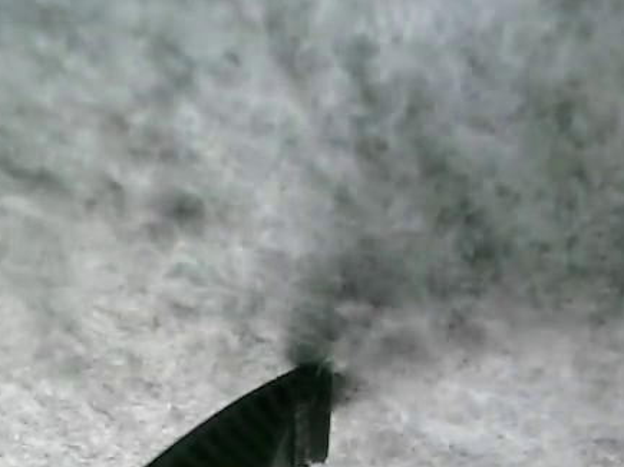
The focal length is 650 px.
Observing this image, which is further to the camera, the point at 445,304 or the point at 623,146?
the point at 445,304

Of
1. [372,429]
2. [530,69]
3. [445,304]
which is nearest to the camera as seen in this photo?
[530,69]

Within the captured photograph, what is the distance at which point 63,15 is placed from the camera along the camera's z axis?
0.238 feet

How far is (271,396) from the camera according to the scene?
0.107 meters

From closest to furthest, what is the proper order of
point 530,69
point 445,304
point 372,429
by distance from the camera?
1. point 530,69
2. point 445,304
3. point 372,429

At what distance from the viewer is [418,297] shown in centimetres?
9.2

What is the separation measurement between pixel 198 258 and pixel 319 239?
0.72 inches

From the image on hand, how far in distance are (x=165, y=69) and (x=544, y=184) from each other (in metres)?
0.045

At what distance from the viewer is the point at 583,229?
7.9 centimetres

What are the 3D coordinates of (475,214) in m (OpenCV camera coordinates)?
(0.021, -0.002, 0.080)

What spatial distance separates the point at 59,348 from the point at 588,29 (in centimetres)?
9.6

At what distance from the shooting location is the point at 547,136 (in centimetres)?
7.1

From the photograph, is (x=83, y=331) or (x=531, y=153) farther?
(x=83, y=331)

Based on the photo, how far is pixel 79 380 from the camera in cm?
12.1

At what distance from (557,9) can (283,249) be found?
0.151 feet

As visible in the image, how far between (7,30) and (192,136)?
22 mm

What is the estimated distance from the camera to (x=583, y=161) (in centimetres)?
7.3

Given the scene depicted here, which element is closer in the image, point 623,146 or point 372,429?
point 623,146

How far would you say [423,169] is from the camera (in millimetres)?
77

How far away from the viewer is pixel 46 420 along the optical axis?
133 mm

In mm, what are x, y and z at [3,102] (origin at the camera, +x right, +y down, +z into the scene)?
(-36, -15, 82)

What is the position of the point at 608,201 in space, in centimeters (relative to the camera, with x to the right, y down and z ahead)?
(3.6, -0.4, 7.5)

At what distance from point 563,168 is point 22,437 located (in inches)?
4.84
